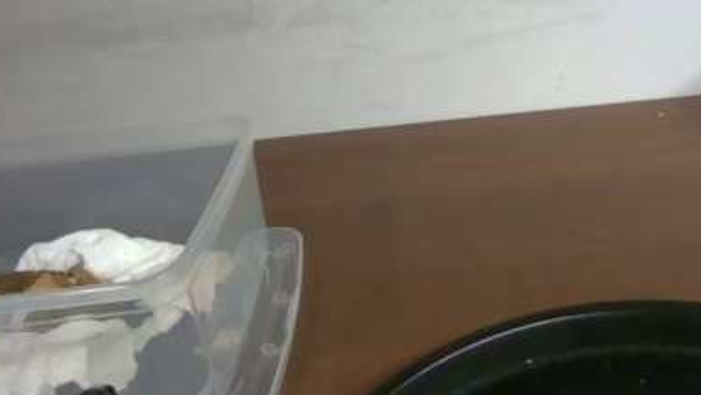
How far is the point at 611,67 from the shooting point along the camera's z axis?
1.899 ft

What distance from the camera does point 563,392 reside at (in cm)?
29.4

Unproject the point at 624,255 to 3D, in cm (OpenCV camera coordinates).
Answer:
(18.4, 3.9, 38.4)

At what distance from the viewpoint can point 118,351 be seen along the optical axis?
294mm

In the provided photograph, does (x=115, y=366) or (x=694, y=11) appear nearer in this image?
(x=115, y=366)

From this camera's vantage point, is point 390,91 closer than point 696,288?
No

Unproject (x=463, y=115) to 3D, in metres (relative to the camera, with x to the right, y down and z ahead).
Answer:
(0.120, -0.086, 0.619)

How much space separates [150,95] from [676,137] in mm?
516

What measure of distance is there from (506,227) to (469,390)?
16.1 cm

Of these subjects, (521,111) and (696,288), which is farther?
(521,111)

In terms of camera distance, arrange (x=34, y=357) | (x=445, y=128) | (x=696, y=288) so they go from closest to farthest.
(x=34, y=357), (x=696, y=288), (x=445, y=128)

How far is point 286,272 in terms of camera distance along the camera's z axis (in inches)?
16.70

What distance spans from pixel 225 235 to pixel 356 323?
10.4 centimetres

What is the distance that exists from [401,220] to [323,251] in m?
0.067

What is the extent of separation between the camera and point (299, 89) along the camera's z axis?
622mm

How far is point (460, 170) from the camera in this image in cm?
52.3

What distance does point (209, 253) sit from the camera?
11.62 inches

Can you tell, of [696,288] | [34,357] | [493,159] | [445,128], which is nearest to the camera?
[34,357]

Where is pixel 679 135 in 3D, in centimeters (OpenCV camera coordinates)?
(29.9, -5.7, 51.3)

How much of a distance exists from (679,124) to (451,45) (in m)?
0.232

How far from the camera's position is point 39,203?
1.445 feet

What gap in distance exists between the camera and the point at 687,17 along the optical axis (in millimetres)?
546

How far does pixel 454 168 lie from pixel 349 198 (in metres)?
0.098
